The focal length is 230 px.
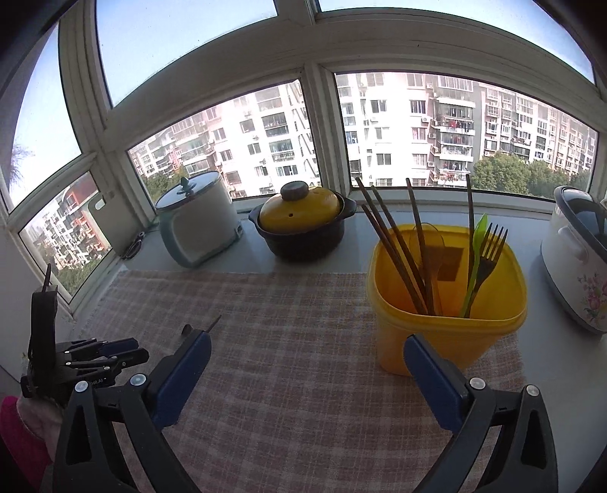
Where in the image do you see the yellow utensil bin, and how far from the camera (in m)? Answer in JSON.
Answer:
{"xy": [447, 303], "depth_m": 0.258}

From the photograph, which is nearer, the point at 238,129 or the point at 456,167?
the point at 456,167

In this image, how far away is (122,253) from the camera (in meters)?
0.634

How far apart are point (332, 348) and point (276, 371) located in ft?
0.254

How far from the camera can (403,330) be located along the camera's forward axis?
155 mm

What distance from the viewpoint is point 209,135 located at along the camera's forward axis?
50.7 cm

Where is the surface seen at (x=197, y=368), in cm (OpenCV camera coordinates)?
(-4.7, 4.5, 8.7)

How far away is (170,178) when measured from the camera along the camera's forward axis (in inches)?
24.53

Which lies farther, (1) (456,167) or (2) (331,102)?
(1) (456,167)

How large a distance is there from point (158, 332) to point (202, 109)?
0.515 metres

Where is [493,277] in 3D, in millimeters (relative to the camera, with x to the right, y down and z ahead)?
(194, 13, 183)

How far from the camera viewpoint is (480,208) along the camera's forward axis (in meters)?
0.440

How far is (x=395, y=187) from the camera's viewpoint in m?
0.515

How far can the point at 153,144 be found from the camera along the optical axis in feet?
1.766

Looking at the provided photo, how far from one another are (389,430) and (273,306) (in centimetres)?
24.4

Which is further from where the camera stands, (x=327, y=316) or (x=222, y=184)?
(x=222, y=184)

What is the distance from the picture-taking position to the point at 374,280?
0.567ft

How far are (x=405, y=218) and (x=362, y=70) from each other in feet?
1.083
